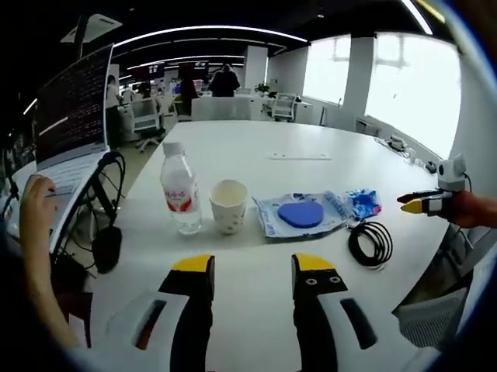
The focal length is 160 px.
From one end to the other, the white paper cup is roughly 10 cm.
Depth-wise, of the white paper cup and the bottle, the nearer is the bottle.
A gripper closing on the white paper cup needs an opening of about 5 cm.
